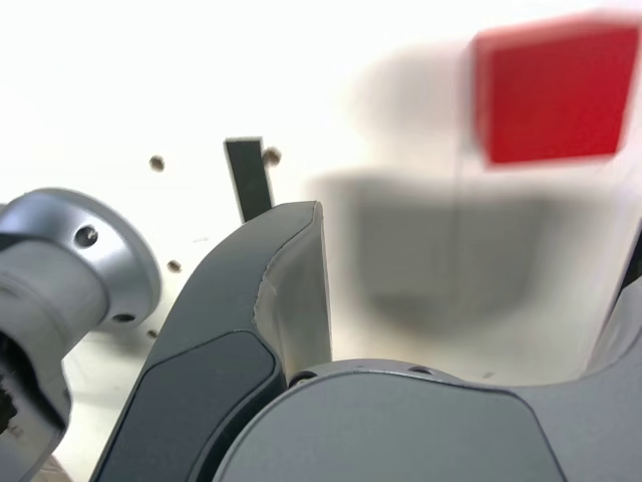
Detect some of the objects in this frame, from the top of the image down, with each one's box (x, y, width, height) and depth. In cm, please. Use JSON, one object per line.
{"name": "red block", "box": [473, 17, 166, 147], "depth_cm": 12.0}
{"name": "black strip", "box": [225, 139, 48, 83], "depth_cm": 20.6}

